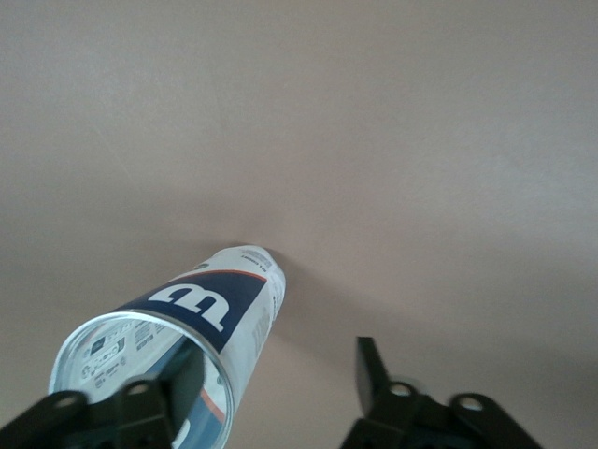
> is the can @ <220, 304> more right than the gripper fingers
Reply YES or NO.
NO.
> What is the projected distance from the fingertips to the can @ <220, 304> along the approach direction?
11 mm ahead.
